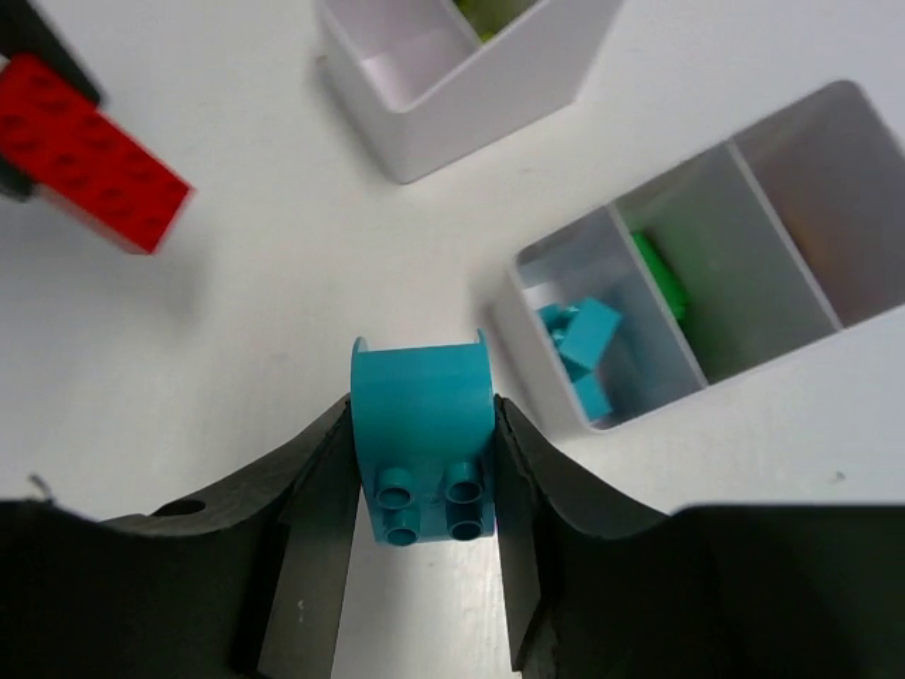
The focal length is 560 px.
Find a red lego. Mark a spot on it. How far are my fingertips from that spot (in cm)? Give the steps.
Where the fingertips would meet: pixel (429, 409), depth ≈ 14.9 cm
Red lego: pixel (58, 137), depth ≈ 17.3 cm
Forward = object depth - fingertip depth = 17.3 - 14.9 = 2.4 cm
Right of the fingertips ≈ -11.9 cm
Down from the fingertips ≈ -8.3 cm
Straight-line distance = √(forward² + right² + down²) = √(2.4² + (-11.9)² + (-8.3)²) = 14.7 cm
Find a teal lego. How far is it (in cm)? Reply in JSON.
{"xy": [422, 402], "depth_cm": 12.4}
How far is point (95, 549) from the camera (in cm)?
4.1
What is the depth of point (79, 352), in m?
0.301
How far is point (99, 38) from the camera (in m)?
0.350
